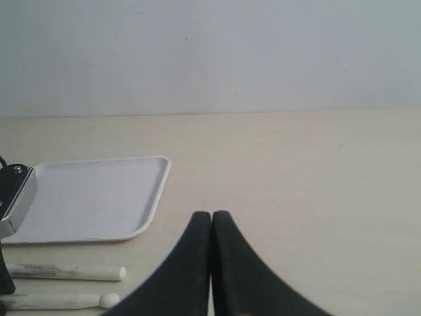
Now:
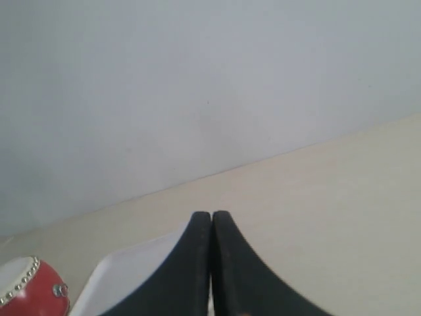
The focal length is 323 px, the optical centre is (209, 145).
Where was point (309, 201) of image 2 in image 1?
[255, 164]
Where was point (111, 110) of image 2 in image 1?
[74, 15]
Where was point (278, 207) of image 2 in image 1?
[225, 163]
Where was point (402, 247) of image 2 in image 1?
[327, 222]
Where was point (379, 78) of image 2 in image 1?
[352, 66]
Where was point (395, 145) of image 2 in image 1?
[346, 133]
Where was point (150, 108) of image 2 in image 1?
[119, 27]
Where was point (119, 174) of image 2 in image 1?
[67, 89]
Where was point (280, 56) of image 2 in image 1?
[269, 14]
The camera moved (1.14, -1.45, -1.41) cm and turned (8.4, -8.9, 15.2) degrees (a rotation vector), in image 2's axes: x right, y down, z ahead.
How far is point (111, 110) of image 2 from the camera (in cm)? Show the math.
Same point in image 1: (74, 15)
Lens distortion: small
With the camera's turn undone = (74, 15) rotated by (-8.4, 8.9, -15.2) degrees = (113, 102)
Disparity in y = 102 − 110 = -8 px, too small to triangulate
Depth by eye ≈ 71.5 cm
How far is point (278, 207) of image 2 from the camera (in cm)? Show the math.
Same point in image 1: (225, 163)
Lens distortion: small
With the camera's turn undone = (225, 163) rotated by (-8.4, 8.9, -15.2) degrees = (287, 200)
Disparity in x = 287 − 278 = 9 px, too small to triangulate
Depth by eye ≈ 52.0 cm
